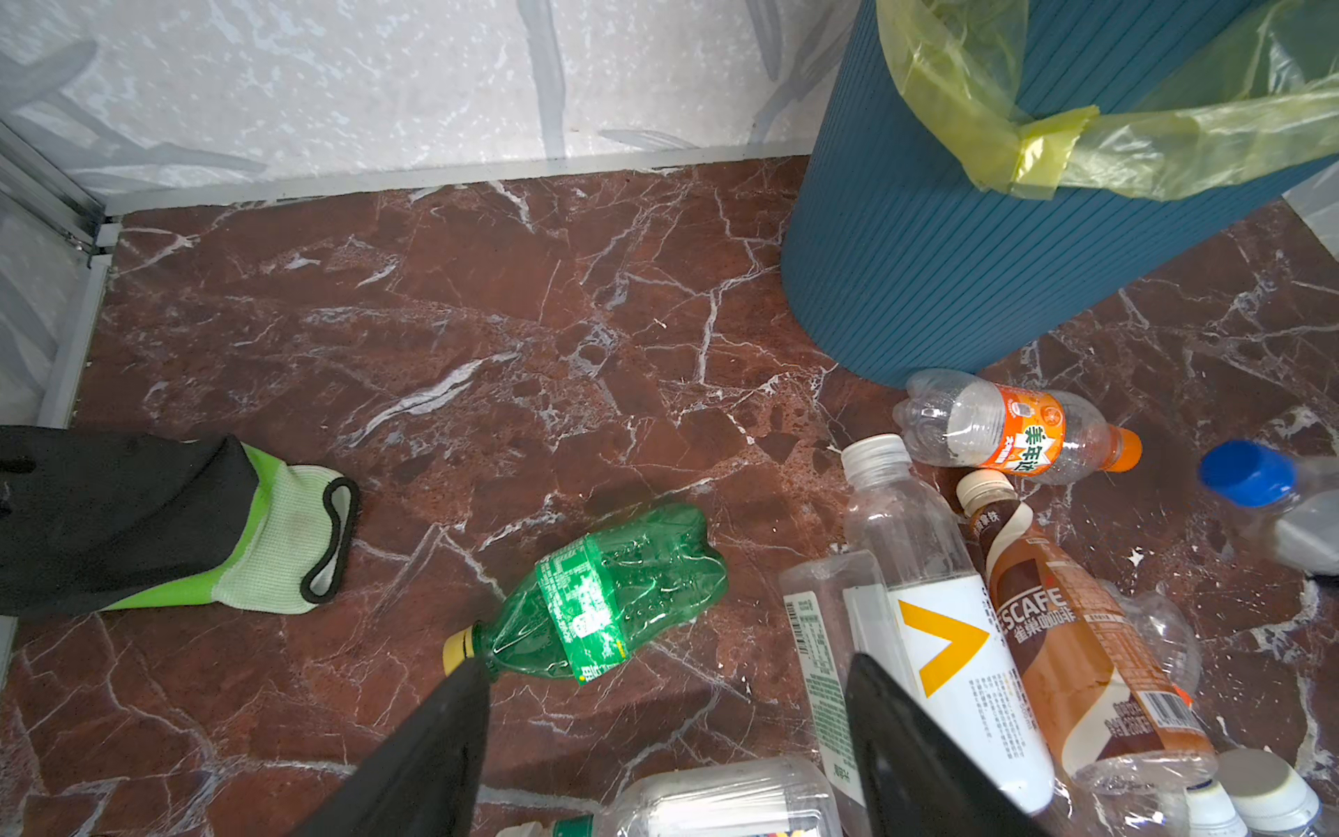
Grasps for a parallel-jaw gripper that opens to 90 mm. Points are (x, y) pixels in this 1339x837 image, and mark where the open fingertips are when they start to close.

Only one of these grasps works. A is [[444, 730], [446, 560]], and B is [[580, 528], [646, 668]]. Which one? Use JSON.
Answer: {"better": "B", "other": "off_balance"}

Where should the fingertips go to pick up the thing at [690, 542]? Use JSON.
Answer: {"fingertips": [[560, 537], [622, 686]]}

